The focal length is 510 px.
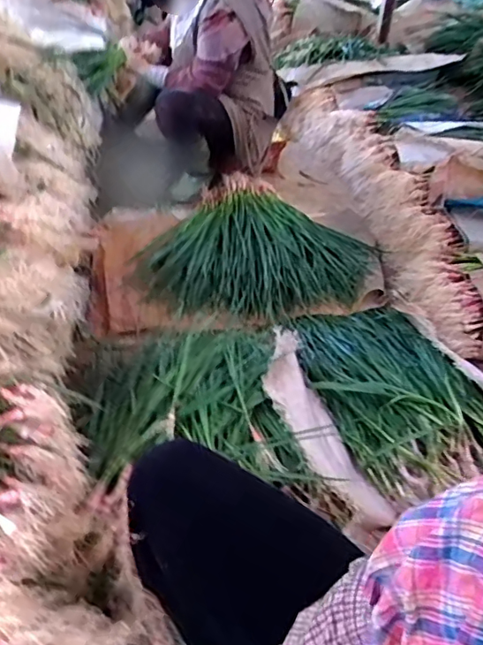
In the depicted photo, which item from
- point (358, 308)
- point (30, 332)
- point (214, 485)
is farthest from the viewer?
point (358, 308)

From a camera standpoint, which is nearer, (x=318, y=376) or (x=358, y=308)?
(x=318, y=376)

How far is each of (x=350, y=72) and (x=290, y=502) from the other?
2.055 metres

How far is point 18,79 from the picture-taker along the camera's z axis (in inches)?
37.61

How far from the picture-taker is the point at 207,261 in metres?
1.449

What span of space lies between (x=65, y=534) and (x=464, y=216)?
1221 mm

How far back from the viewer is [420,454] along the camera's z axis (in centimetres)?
95.9

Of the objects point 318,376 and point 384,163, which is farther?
point 384,163

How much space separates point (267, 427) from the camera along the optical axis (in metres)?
0.955

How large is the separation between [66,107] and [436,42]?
6.625 feet

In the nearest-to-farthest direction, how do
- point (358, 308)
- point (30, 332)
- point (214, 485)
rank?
point (214, 485) < point (30, 332) < point (358, 308)

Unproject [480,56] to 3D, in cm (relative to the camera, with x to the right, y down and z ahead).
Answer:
(102.4, -113.9, 219.9)

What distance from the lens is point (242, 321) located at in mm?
1327

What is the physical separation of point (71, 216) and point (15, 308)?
243 mm

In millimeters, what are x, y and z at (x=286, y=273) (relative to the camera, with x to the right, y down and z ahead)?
(122, -132, 1387)

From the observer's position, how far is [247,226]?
151.0cm

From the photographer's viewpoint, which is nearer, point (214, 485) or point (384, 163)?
point (214, 485)

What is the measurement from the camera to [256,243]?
144.1cm

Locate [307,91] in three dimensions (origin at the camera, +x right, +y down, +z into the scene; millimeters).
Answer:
(278, -970, 2161)

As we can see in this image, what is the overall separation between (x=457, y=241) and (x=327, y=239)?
0.366m

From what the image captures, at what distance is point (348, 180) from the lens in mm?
1869

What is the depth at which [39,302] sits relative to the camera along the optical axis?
30.55 inches

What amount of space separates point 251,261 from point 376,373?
493 millimetres
